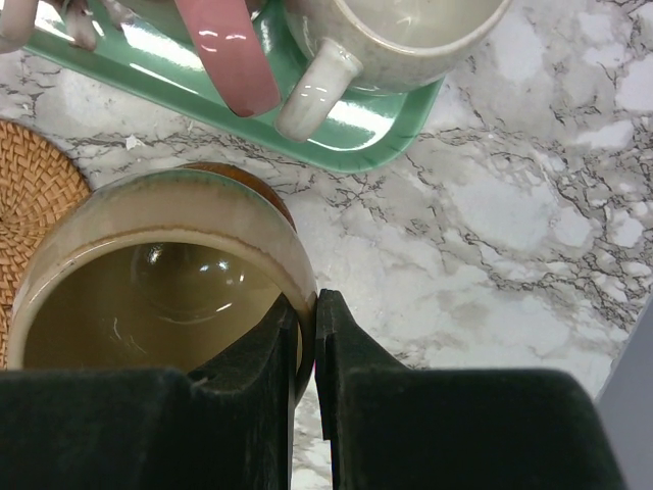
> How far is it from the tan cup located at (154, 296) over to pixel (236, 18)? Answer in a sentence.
That's roughly 113 mm.
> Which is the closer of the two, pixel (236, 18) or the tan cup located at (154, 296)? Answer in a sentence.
Pixel (236, 18) is nearer.
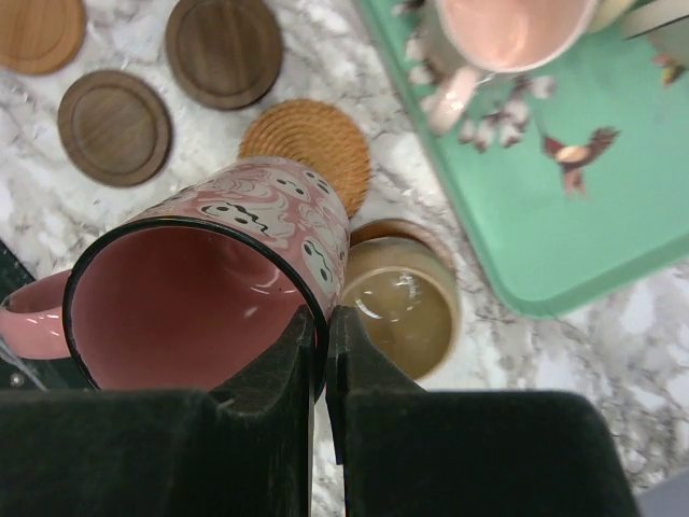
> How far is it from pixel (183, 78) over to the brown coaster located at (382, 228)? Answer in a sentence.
That's roughly 194 mm.
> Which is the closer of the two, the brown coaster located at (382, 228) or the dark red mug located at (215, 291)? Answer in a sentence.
The dark red mug is nearer.
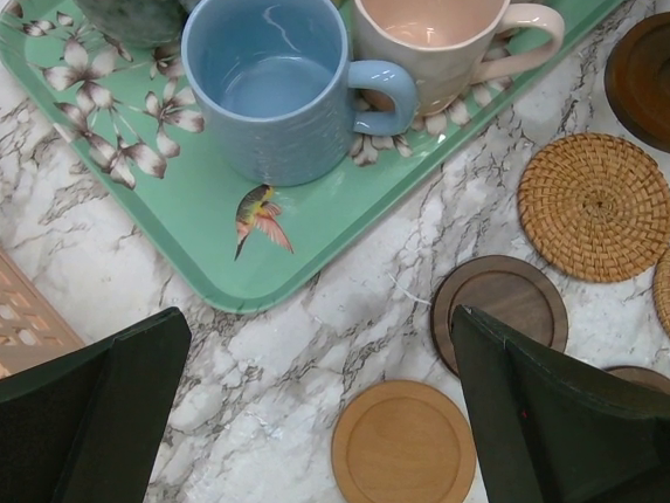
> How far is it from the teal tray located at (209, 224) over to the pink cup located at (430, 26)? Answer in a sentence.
That's roughly 201 mm.
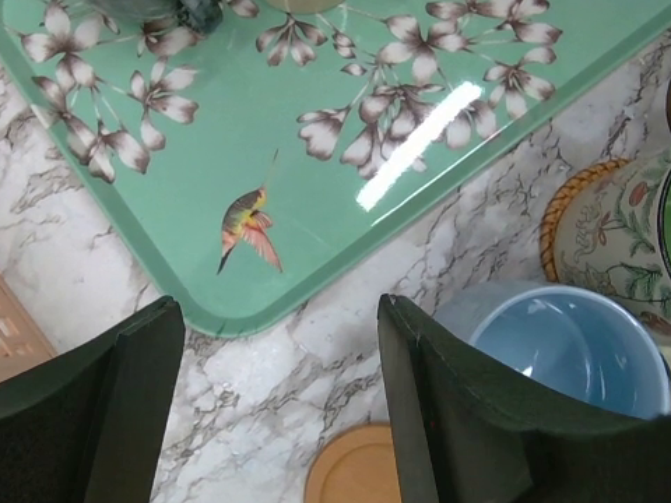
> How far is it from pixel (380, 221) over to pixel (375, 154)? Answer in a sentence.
That's roughly 42 mm.
